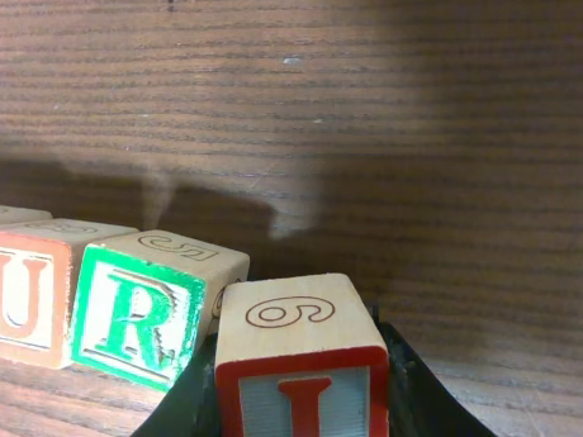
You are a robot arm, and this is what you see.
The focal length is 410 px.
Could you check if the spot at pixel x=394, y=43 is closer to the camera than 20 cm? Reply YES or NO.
YES.
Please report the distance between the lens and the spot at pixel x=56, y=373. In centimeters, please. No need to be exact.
13
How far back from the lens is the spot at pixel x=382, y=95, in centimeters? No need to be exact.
10
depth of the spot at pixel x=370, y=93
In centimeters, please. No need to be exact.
10
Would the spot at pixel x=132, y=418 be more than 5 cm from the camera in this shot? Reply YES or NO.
YES.
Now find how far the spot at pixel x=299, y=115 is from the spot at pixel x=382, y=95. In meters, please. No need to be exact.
0.02
